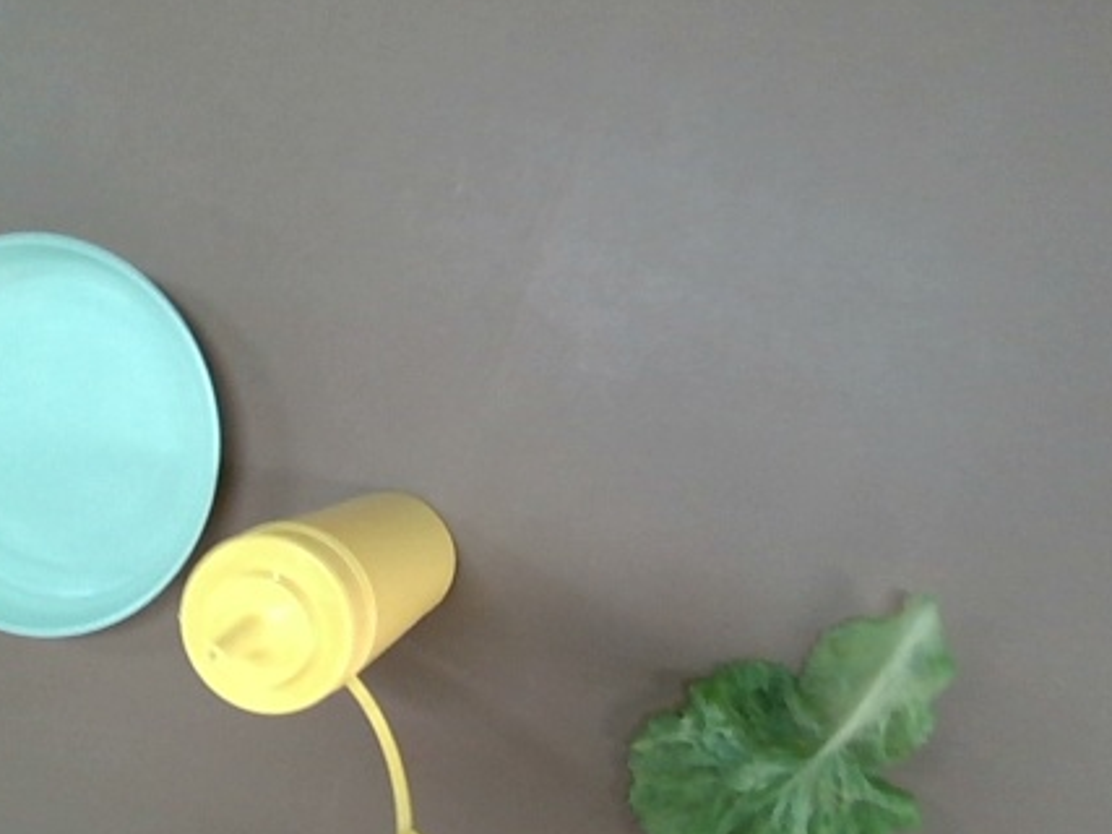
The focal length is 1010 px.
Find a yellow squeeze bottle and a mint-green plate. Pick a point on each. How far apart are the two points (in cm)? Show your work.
Yellow squeeze bottle: at (292, 603), depth: about 30.7 cm
Mint-green plate: at (37, 394), depth: about 51.5 cm
Difference in the image plane: about 19.0 cm
Depth difference = 51.5 - 30.7 = 20.8 cm
Total distance = sqrt(difference in the image plane^2 + depth difference^2) = sqrt(19.0^2 + 20.8^2) = 28.2 cm
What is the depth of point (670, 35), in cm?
44.7
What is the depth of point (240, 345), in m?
0.500
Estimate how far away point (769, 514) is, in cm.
46.0
